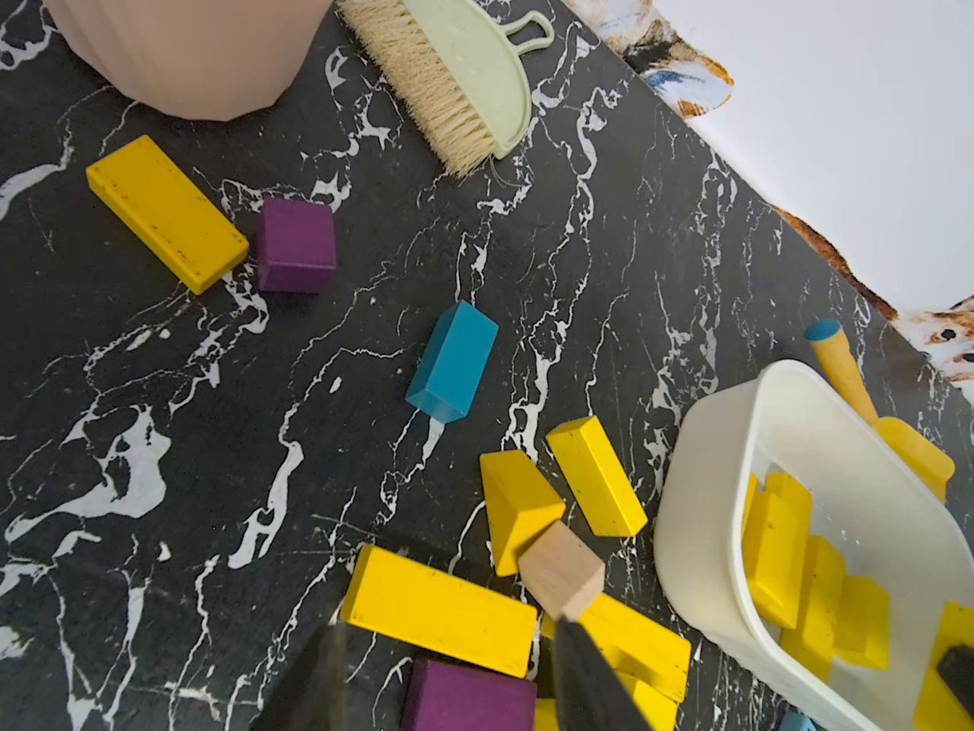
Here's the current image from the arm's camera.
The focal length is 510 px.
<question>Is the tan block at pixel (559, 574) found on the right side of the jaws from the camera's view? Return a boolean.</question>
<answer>True</answer>
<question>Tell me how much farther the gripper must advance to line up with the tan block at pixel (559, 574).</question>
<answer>Roughly 10.5 cm</answer>
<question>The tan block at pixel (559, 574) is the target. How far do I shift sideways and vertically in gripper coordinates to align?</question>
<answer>4.9 cm to the right and 9.9 cm down</answer>
